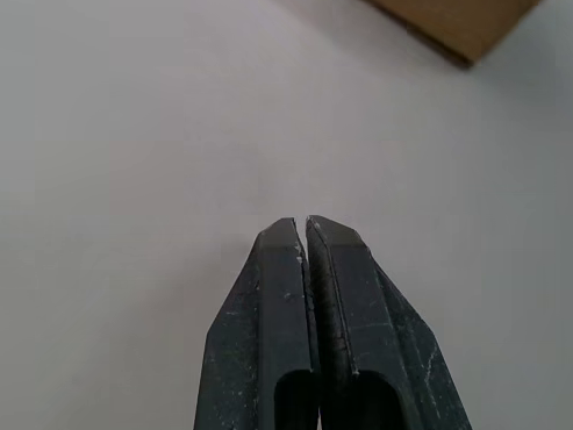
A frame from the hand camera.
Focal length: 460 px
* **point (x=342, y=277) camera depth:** 7.2 centimeters
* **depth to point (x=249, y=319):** 6.9 centimeters
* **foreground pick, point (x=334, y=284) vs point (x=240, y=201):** point (x=334, y=284)
